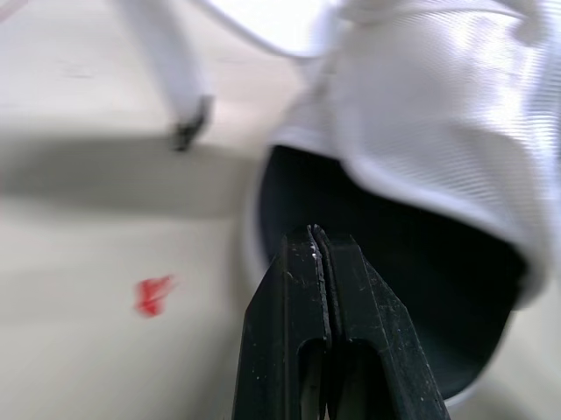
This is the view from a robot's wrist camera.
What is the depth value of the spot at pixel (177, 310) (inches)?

It's about 4.3 in away.

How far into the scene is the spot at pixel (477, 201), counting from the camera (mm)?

Maybe 79 mm.

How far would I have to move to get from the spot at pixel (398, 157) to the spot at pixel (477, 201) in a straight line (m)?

0.020 m or so.

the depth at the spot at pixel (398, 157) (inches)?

It's roughly 3.3 in from the lens.

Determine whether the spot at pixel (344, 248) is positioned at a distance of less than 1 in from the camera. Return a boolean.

false

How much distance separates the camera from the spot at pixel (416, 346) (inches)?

Approximately 2.3 in.

